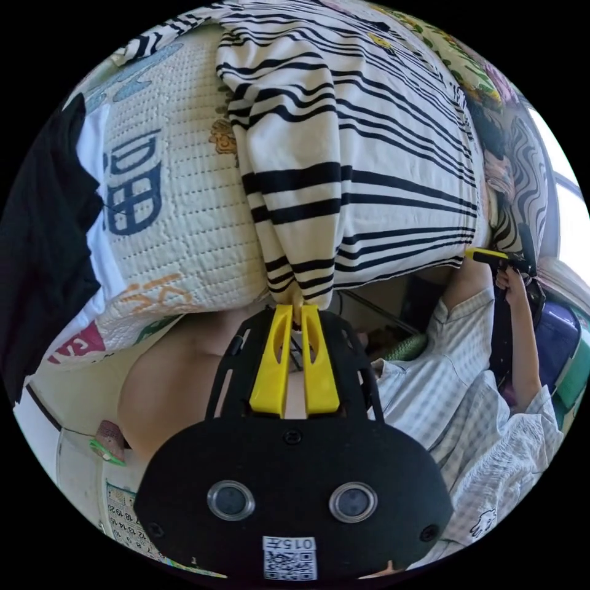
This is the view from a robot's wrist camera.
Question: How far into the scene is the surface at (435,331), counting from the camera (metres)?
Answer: The surface at (435,331) sits about 0.355 metres away.

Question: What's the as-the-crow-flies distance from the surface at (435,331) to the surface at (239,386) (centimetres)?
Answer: Close to 48.0 centimetres.

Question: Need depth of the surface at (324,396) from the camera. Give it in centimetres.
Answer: Roughly 6.4 centimetres.

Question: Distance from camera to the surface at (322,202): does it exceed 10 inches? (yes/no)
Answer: no

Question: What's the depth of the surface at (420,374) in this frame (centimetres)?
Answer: 27.5 centimetres, roughly.

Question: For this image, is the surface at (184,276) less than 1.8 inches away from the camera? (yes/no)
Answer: no

